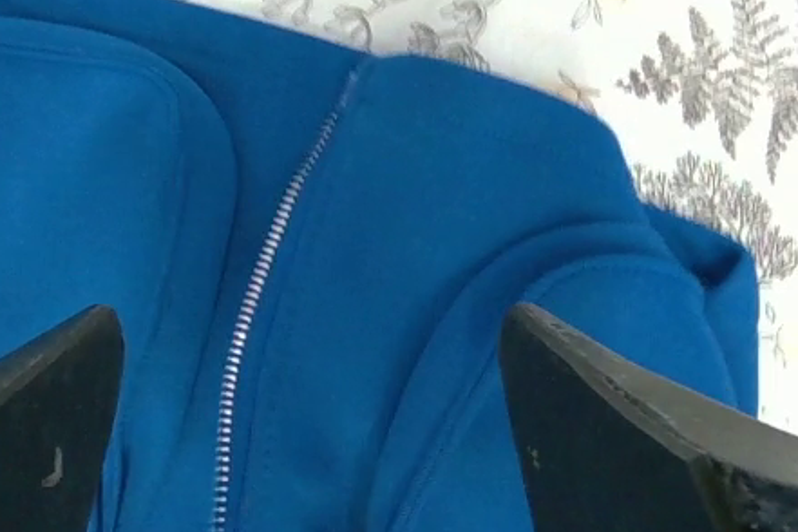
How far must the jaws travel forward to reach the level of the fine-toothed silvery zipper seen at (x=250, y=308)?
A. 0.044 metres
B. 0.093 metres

A.

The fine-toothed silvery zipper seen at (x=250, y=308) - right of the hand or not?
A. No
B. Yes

A.

